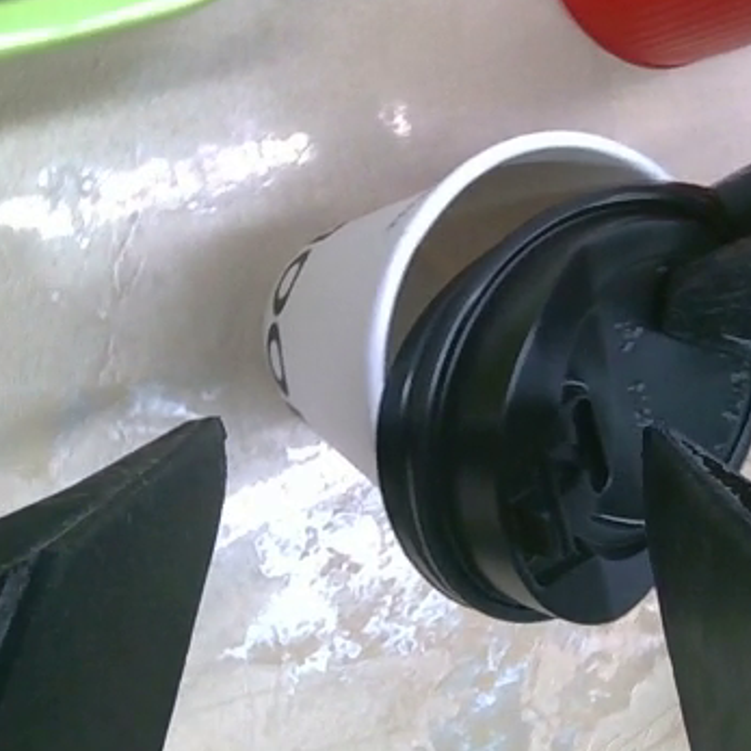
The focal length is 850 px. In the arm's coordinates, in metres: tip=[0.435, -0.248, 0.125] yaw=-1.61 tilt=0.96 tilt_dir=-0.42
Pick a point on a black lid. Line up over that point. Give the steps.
Black lid: at (529, 384)
Where the gripper would land: (428, 442)
Offset right in the picture ≈ 0.013 m
Offset up in the picture ≈ 0.011 m
Picture right, in the arm's axes = (cos(yaw), sin(yaw)) = (cos(-1.61), sin(-1.61)) = (-0.039, -0.999)
Picture up, in the arm's axes = (-sin(yaw), cos(yaw)) = (0.999, -0.039)
Move = offset right × picture right + offset up × picture up = 0.013 × (-0.039, -0.999) + 0.011 × (0.999, -0.039) = (0.010, -0.013) m
Target = tip + move = (0.435, -0.248) + (0.010, -0.013) = (0.445, -0.261) m
Distance to move = √(0.010² + (-0.013)²) = 0.016 m
Lined up already (within 0.02 m)? 0.016 < 0.02, so yes
